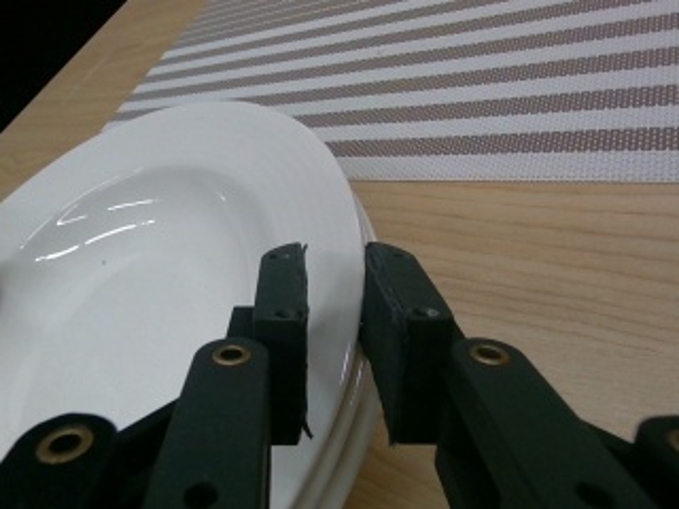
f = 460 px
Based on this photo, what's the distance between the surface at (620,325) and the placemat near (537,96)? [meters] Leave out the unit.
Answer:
0.108
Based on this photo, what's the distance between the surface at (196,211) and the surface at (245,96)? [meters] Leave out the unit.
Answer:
0.139
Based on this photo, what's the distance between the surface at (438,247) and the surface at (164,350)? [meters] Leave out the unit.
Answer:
0.110
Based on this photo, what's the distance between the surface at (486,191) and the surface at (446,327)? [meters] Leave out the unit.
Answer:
0.122
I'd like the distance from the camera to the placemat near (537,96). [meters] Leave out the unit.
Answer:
0.203
